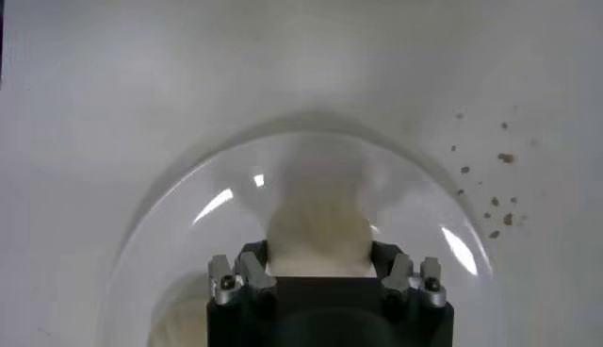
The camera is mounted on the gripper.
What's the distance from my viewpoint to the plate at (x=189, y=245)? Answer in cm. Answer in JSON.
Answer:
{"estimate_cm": 26.6}
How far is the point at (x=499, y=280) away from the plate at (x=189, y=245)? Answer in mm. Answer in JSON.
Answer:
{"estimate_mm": 288}
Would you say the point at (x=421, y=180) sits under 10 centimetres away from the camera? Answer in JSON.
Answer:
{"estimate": false}
